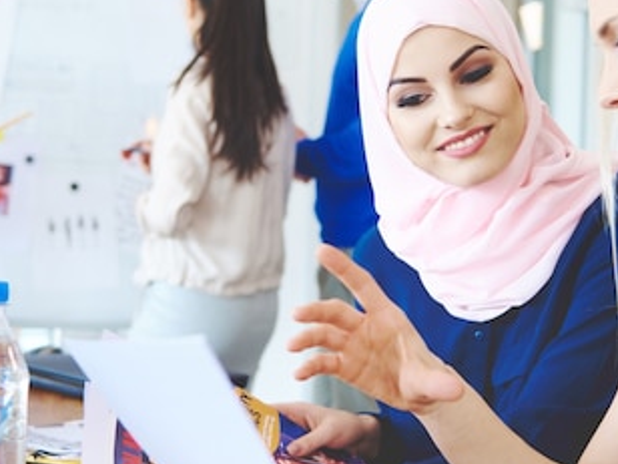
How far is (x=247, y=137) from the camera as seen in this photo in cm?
275

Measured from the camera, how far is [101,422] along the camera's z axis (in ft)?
3.91

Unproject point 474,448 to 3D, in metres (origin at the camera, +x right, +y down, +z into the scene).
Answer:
(0.16, 0.20, 1.05)

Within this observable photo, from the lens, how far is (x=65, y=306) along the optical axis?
11.4 feet

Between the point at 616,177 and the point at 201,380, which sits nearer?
the point at 201,380

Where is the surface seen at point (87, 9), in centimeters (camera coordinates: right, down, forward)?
(-69, -70, 355)

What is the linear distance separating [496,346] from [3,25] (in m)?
2.48

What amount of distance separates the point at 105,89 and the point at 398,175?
205cm

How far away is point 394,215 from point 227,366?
1390 millimetres

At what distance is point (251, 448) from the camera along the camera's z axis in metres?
0.72

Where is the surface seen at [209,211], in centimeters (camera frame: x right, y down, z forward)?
(-25, -5, 285)

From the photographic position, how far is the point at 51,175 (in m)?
3.47

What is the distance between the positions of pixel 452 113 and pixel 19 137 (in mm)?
2232

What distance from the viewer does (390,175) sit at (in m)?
1.69

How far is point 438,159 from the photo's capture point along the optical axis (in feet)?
5.08

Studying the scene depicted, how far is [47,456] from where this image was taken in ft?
4.41

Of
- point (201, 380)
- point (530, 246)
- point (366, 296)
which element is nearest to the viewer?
point (201, 380)

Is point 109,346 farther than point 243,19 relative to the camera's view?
No

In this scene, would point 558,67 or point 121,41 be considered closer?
point 121,41

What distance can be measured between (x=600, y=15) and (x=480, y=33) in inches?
21.6

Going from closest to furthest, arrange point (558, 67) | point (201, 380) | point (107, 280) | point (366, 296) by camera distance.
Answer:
point (201, 380), point (366, 296), point (107, 280), point (558, 67)

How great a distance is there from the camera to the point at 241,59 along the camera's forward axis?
2726 mm

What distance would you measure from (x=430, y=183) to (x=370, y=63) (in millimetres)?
197
